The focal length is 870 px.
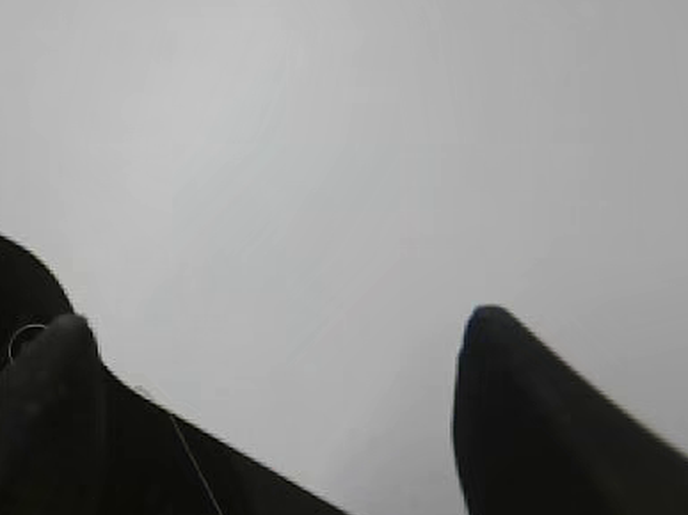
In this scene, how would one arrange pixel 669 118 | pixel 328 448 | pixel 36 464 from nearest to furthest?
pixel 36 464
pixel 328 448
pixel 669 118

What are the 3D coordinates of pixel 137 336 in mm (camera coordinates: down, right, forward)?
(27, -70, 296)

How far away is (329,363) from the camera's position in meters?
0.297

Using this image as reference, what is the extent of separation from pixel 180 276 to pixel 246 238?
26mm

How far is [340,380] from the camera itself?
296 millimetres

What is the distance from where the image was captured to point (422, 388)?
297mm

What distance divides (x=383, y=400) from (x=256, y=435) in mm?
43

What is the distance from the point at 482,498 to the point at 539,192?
0.690 feet

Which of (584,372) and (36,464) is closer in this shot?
(36,464)

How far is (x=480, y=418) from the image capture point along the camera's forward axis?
0.111 meters

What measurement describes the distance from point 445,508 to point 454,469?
1.2 cm

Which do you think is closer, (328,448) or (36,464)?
(36,464)

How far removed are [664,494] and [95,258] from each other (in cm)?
25.0

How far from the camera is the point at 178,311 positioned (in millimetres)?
298

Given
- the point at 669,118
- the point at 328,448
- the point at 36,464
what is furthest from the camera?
the point at 669,118

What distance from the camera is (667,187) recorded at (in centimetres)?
31.2

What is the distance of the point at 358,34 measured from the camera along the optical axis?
0.318 m

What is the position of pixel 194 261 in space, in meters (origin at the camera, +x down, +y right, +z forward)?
(0.002, -0.052, 0.301)

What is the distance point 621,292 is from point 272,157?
0.128 meters

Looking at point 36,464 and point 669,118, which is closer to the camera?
point 36,464

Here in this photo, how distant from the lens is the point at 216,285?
11.82 inches

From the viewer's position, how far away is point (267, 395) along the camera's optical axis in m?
0.295

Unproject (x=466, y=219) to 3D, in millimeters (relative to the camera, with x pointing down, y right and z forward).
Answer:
(-13, 43, 307)
